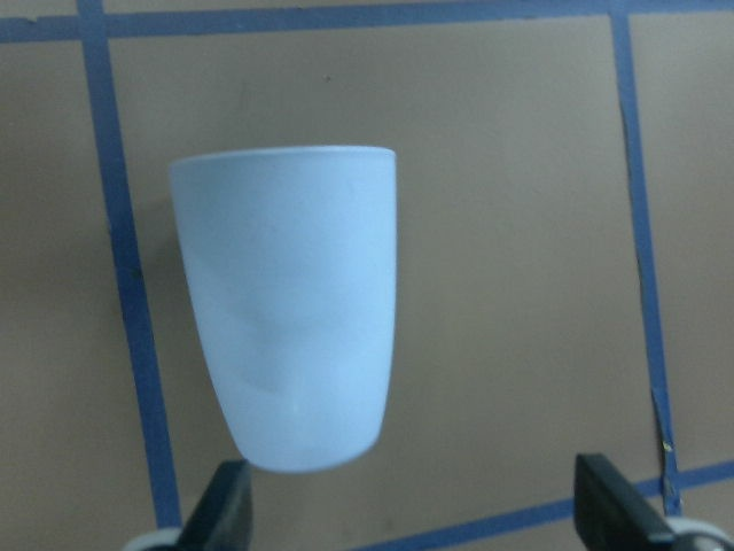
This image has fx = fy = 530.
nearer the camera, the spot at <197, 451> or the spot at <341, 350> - the spot at <341, 350>
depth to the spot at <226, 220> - 15.3 cm
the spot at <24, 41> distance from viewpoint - 20.3 cm
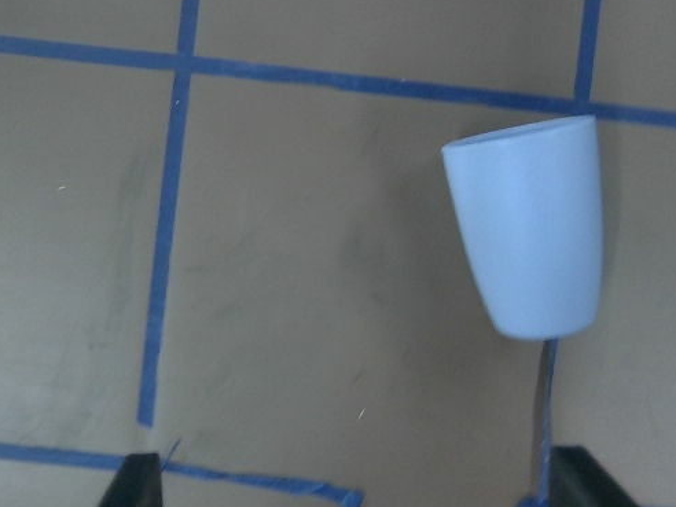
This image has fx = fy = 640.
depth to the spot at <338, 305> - 38.2 cm
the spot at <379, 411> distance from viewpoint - 38.9 cm
